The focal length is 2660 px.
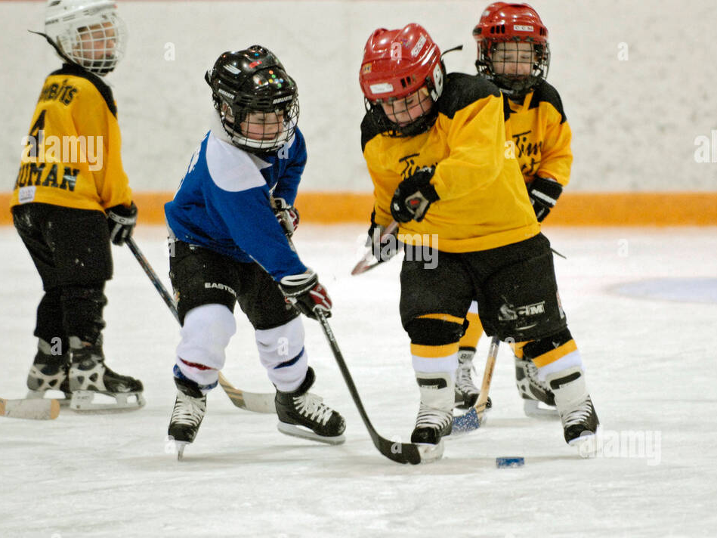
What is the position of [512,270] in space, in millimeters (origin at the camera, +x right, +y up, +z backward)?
(373, -5, -6421)

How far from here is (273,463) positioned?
6.45 m

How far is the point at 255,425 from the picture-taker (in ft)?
24.5

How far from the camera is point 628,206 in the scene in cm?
1798

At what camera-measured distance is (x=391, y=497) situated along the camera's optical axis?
5.66 meters

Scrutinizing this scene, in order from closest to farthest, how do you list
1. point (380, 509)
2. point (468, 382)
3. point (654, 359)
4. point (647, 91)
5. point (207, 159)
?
1. point (380, 509)
2. point (207, 159)
3. point (468, 382)
4. point (654, 359)
5. point (647, 91)

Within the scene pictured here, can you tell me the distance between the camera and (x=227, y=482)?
238 inches

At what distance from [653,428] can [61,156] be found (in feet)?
6.89

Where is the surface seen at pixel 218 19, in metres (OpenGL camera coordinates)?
(-0.96, 1.72, -18.32)

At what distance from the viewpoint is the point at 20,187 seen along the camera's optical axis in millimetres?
8252

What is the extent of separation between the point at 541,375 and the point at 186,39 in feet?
39.5

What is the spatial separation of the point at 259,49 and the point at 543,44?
1302mm

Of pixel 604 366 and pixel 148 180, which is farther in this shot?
pixel 148 180

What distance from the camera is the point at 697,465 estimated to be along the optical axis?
617 centimetres

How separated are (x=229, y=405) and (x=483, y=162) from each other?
2263 millimetres

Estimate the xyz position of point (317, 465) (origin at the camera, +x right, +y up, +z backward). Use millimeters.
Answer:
(-98, -472, -6390)

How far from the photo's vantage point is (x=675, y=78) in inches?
703

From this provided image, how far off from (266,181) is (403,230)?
368 millimetres

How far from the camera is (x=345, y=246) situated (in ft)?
52.6

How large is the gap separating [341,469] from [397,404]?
1497mm

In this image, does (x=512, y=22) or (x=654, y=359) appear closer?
(x=512, y=22)

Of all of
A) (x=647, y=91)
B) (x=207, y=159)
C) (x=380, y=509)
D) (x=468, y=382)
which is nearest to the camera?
(x=380, y=509)

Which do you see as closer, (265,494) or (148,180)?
(265,494)
